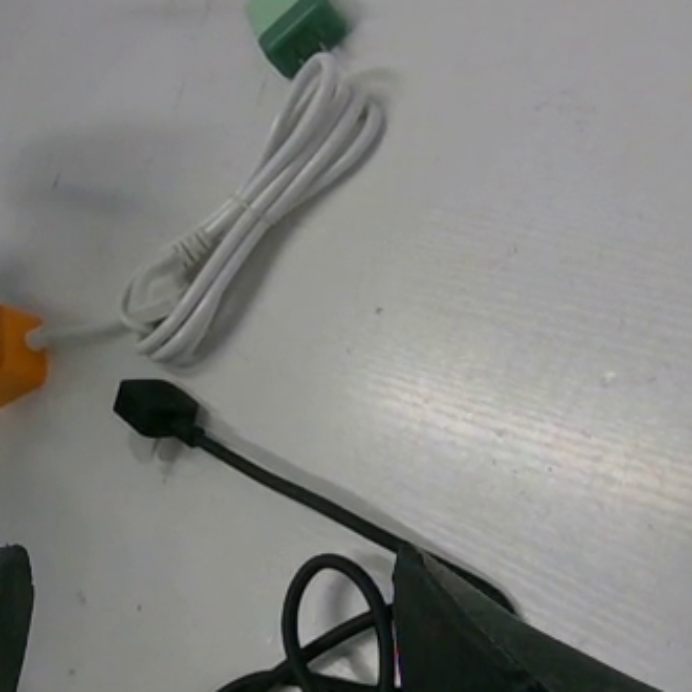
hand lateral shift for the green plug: 3.3 cm to the right
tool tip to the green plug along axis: 35.8 cm
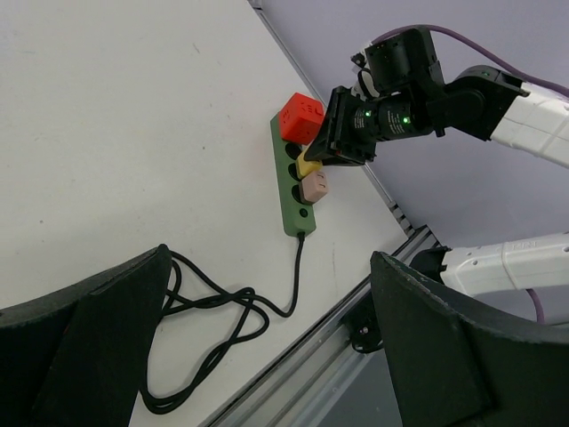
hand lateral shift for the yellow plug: 3.8 cm to the right
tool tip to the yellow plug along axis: 34.5 cm
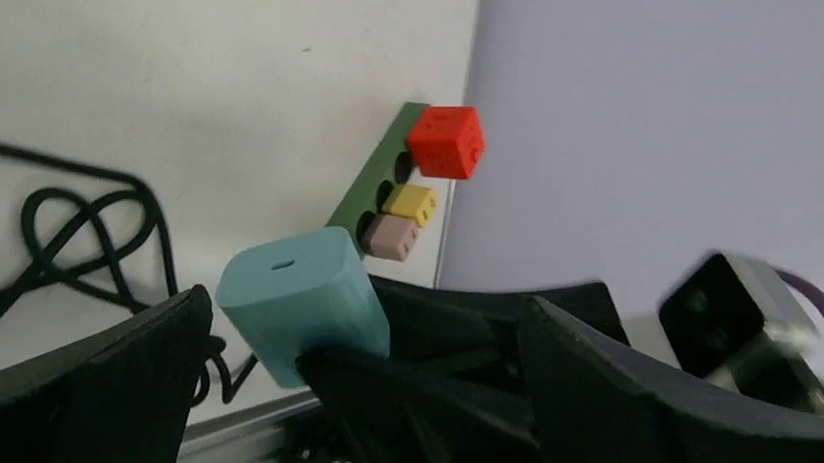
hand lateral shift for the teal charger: 1.9 cm to the left
